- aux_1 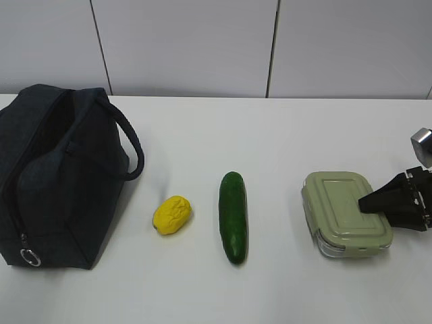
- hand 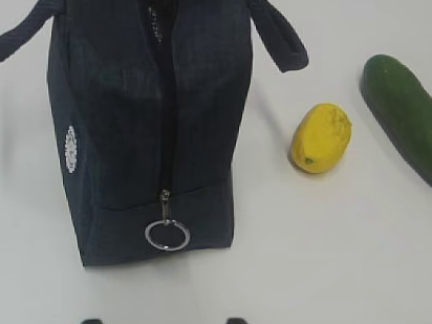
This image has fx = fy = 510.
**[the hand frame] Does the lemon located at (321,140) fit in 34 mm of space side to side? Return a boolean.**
False

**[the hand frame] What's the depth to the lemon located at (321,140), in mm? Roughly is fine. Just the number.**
483

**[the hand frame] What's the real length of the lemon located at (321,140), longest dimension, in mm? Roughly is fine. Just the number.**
72

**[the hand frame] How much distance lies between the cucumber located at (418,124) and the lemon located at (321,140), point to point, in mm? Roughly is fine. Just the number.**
103

